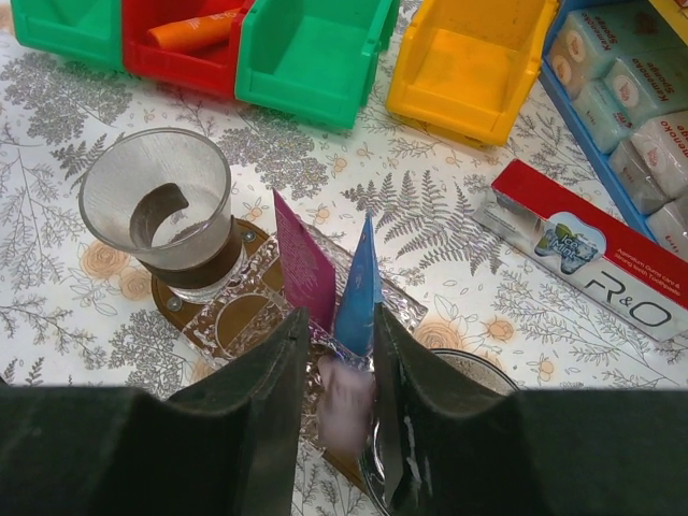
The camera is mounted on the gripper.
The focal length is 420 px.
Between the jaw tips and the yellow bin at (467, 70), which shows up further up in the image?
The yellow bin at (467, 70).
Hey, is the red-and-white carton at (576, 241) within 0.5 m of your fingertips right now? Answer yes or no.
Yes.
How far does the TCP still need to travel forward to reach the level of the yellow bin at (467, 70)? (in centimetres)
38 cm.
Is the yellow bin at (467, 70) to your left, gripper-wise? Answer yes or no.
No.
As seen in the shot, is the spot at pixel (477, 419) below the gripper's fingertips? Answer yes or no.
Yes.
